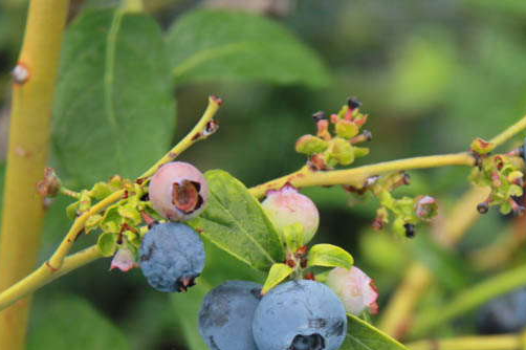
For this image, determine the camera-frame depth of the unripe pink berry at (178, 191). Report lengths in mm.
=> About 206 millimetres.
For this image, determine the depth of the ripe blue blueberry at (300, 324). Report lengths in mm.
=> About 204 millimetres.
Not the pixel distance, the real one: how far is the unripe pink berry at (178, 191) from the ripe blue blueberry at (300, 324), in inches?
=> About 1.1 inches, straight-line.
